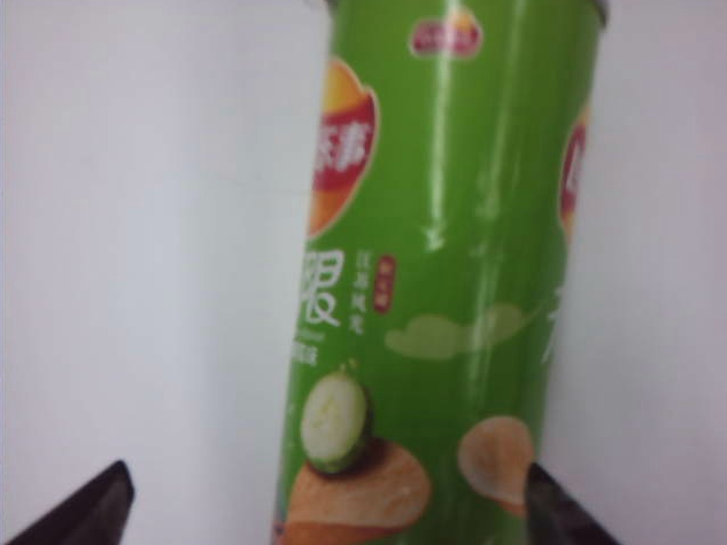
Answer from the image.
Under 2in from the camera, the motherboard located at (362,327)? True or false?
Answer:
This photo doesn't show any motherboard.
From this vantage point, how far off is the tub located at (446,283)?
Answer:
4.2in
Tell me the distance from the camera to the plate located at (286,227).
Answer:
I don't see the plate anywhere in the frame.
